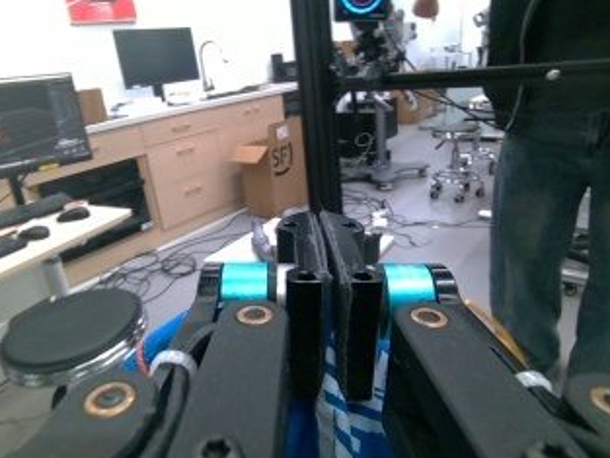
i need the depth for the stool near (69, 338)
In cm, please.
88.3
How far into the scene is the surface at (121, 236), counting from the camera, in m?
2.519
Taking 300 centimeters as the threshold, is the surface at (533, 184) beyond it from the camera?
Nope.
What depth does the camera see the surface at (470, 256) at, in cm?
225.3
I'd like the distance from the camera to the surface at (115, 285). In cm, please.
227.5
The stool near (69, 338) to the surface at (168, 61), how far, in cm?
259.9
